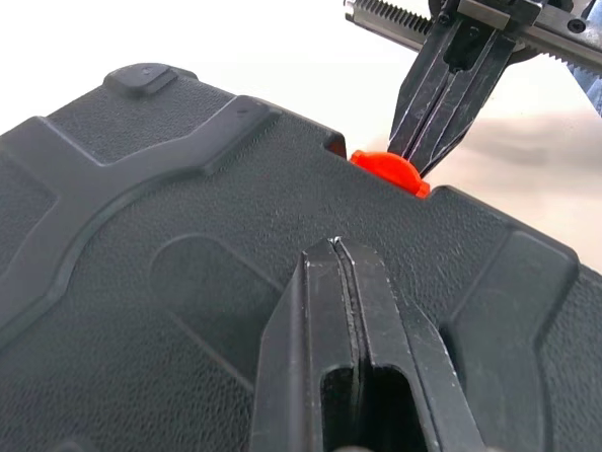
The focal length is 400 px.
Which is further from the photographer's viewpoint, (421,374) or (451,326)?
(451,326)

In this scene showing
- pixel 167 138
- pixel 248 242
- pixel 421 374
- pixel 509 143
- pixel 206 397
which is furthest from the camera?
pixel 509 143

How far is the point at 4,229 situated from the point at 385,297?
11.3 cm

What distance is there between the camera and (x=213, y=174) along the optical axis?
12.6 cm

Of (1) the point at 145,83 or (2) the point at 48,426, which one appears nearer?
(2) the point at 48,426

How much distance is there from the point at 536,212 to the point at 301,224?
0.371ft

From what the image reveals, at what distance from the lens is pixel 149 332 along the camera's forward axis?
94 mm

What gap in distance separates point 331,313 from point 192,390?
3.9 centimetres

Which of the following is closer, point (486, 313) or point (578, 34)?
point (486, 313)

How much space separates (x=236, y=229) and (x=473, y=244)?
65 mm

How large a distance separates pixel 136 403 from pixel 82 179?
7.3 cm

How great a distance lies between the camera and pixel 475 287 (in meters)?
0.100

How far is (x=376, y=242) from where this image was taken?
10.8cm

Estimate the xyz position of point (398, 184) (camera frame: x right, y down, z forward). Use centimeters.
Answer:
(3.3, -1.4, 13.7)

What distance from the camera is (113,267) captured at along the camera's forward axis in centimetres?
10.6

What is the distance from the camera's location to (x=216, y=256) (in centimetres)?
10.7

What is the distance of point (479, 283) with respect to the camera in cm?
10.0

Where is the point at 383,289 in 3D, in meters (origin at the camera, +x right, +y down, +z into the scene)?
(0.015, 0.012, 0.073)

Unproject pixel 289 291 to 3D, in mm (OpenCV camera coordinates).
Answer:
(-2, 13, 81)

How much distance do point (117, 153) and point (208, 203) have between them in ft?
0.129

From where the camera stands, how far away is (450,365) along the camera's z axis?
6.0 cm

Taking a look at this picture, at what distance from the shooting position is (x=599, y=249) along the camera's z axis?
15.6cm

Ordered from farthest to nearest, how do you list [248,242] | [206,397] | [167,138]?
[167,138] > [248,242] > [206,397]
